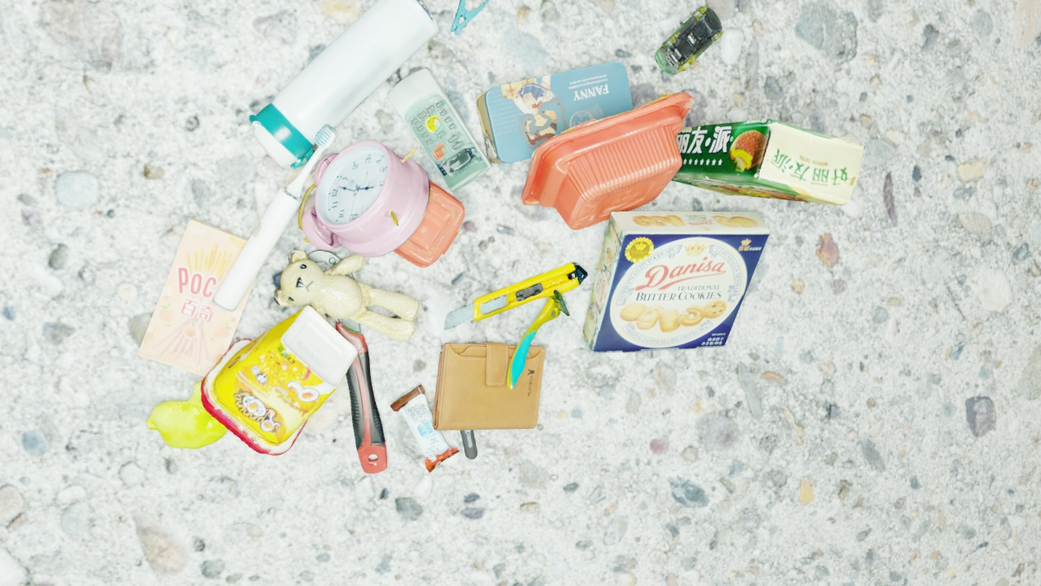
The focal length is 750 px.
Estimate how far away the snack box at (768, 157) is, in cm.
82.3
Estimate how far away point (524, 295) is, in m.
0.89
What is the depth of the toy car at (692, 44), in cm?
89.2
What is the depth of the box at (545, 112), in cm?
85.5
